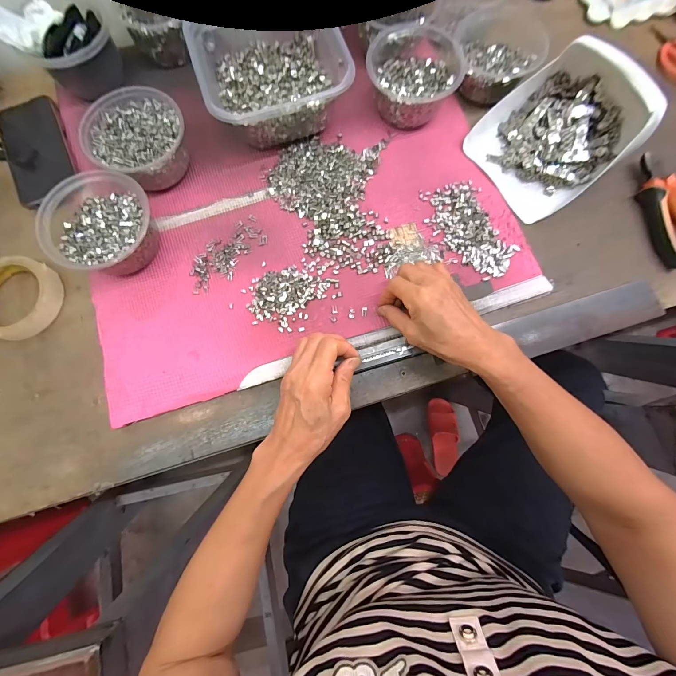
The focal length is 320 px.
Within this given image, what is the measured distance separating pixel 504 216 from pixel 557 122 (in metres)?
0.134

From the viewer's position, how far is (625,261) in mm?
400

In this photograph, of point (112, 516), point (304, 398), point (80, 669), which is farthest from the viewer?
point (112, 516)

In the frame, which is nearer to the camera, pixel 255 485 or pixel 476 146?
pixel 255 485

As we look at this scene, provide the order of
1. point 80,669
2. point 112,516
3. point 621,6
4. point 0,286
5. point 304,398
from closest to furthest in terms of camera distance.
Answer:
point 304,398, point 80,669, point 0,286, point 621,6, point 112,516

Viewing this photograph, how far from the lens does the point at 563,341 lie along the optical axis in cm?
38.0

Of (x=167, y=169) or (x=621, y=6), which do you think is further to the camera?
(x=621, y=6)

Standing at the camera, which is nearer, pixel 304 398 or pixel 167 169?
pixel 304 398

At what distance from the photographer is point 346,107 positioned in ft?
1.418

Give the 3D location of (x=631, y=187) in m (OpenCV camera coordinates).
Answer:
(0.389, -0.200, 0.423)

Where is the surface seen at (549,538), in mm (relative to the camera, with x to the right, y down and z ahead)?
(296, 280, 447)

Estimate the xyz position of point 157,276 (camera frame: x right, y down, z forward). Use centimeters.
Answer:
(-22.1, -7.6, 39.0)

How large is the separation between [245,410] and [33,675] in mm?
353

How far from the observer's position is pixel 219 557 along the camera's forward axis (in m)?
0.283

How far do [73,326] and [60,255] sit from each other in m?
0.091

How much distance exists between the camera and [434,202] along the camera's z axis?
40.7 cm

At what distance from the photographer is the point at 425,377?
37.4 cm

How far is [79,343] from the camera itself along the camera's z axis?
38.3 cm

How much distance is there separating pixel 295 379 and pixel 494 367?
0.604 feet

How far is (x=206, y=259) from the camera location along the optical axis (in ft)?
1.279

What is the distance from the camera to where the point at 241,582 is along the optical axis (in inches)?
11.07

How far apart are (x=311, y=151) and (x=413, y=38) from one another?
0.204 metres

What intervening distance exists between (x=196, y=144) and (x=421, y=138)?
0.994 feet
